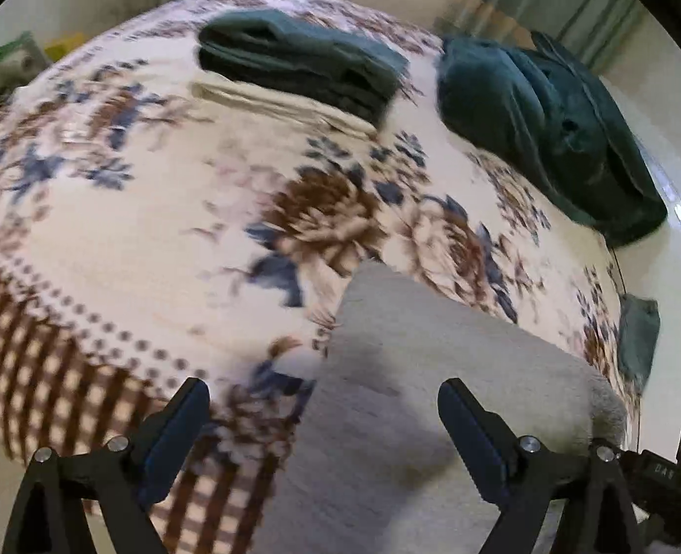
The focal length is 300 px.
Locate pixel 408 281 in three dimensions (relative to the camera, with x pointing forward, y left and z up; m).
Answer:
(0.332, -0.078, -0.005)

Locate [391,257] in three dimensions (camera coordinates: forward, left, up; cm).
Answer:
(34.5, -6.0, 2.3)

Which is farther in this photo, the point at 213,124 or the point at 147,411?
the point at 213,124

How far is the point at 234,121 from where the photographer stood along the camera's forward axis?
0.365m

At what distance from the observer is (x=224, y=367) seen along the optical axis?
0.758 feet

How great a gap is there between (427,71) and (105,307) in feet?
2.902

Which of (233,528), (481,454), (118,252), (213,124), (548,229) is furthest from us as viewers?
(548,229)

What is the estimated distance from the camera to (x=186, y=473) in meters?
0.178

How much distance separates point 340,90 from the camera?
1.228 feet

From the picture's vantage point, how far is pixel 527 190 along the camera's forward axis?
0.567 meters

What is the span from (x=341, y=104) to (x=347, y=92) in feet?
0.078

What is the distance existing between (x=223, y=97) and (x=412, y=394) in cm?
46.8

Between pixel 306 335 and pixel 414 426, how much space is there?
131mm

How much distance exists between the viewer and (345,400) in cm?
24.1

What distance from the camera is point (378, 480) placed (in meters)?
0.207

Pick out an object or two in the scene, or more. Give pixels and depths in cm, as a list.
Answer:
- folded dark green garment (300,63): 33.6 cm
- floral-patterned bed (148,216): 26.1 cm
- crumpled dark green blanket (542,123): 52.2 cm

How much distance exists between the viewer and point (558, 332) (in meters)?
0.405

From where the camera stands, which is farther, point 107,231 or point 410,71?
point 410,71
